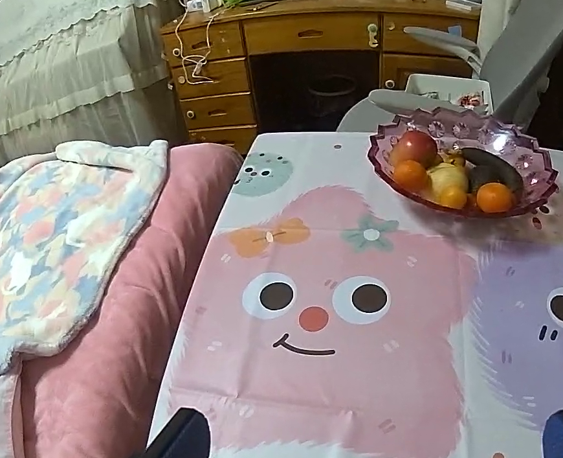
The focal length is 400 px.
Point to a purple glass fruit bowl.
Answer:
(536, 152)

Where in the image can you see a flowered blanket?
(6,263)

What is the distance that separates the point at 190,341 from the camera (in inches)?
17.78

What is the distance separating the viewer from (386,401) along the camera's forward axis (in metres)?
0.35

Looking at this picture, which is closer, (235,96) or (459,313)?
(459,313)

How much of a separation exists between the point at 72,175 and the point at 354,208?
0.86 m

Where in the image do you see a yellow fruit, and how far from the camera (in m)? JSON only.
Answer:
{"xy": [451, 179], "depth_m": 0.476}

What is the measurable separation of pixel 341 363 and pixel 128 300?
455 millimetres

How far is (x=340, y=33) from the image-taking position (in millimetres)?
1276

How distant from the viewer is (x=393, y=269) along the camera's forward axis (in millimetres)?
471

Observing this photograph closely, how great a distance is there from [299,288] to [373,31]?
1113mm

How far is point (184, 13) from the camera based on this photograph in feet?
4.92

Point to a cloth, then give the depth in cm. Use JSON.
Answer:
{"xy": [374, 328], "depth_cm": 41.7}

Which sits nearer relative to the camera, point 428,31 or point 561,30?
point 561,30

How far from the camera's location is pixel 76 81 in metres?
1.47

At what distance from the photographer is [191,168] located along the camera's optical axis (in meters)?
0.92

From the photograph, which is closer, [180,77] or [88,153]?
[88,153]

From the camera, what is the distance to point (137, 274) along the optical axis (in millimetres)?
730

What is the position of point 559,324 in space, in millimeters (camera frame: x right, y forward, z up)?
(318, 369, -102)

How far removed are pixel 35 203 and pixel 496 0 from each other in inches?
56.06

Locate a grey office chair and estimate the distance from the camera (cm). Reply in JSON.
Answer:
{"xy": [529, 49], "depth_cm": 67.3}

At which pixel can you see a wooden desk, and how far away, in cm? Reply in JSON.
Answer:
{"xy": [309, 35], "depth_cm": 130.6}

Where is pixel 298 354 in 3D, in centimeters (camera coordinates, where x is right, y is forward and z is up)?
(1.6, 41.3, -13.3)
